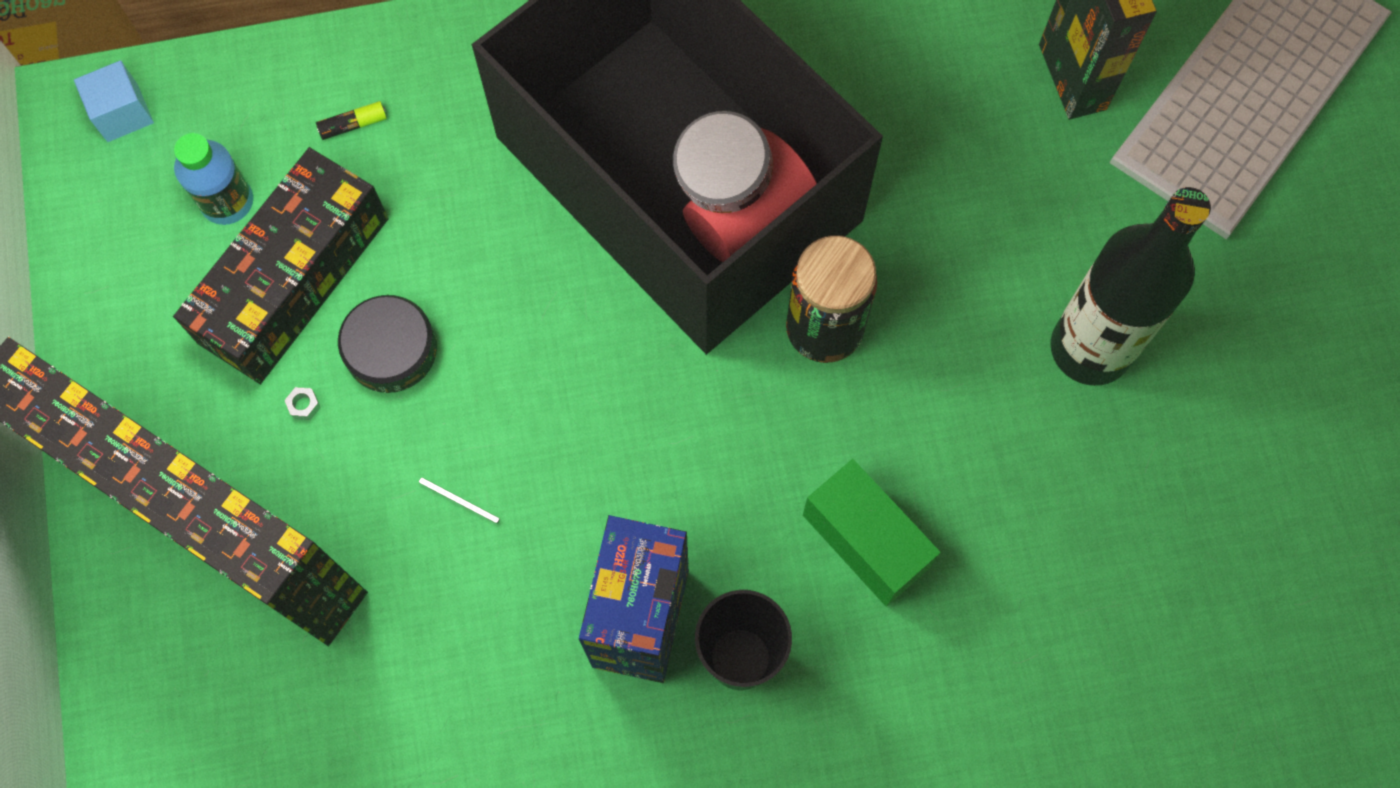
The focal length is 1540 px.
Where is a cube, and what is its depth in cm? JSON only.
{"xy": [113, 101], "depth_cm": 144.1}
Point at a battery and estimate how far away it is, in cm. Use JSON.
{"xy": [351, 120], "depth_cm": 146.7}
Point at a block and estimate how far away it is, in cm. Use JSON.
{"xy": [869, 532], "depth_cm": 129.2}
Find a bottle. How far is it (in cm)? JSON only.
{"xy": [212, 179], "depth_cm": 137.9}
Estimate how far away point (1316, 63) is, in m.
1.484
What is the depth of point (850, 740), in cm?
130.1
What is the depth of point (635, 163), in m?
1.468
